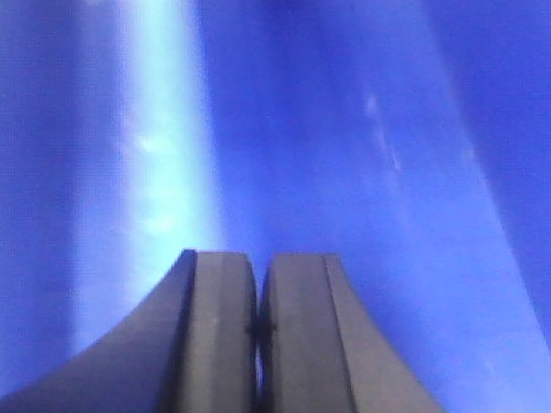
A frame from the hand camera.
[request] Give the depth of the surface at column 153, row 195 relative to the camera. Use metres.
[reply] It's about 0.433 m away.
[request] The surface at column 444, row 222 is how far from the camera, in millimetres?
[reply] I'd say 434 mm.
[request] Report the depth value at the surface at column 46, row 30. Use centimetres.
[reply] The camera is 40.8 cm from the surface at column 46, row 30.
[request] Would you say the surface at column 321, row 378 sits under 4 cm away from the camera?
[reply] Nope.
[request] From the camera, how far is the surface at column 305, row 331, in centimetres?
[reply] 9.5 cm, roughly.
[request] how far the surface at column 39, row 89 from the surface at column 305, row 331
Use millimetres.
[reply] I'd say 335 mm.
